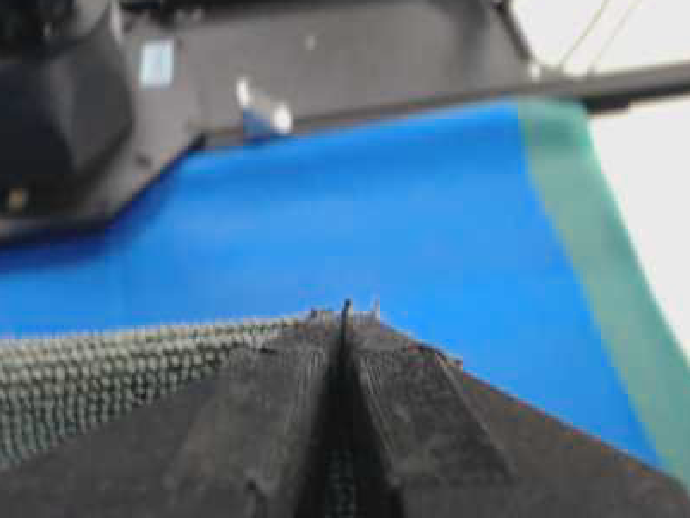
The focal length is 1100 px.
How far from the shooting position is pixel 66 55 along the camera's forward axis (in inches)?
20.02

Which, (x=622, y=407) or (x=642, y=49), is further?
(x=642, y=49)

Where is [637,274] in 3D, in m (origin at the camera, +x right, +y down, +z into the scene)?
(0.156, 0.008, 0.585)

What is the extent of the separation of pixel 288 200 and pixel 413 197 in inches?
2.71

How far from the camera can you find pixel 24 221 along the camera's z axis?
21.78 inches

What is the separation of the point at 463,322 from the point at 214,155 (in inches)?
6.77

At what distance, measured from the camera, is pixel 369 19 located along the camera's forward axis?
69.3 cm

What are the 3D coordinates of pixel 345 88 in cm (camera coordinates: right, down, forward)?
(0.0, -10.1, 65.1)

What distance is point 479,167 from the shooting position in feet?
2.030

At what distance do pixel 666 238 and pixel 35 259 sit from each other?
1.128 feet

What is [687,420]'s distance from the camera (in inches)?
20.72

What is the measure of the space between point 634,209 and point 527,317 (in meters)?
0.120

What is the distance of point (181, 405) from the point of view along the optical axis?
102 mm

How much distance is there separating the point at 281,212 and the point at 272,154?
4.4 cm

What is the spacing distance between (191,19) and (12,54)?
8.15 inches

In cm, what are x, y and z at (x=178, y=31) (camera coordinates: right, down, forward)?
(-10.3, -14.0, 68.1)

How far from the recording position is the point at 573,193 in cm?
61.4

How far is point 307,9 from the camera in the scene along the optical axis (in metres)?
0.698

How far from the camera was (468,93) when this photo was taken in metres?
0.651
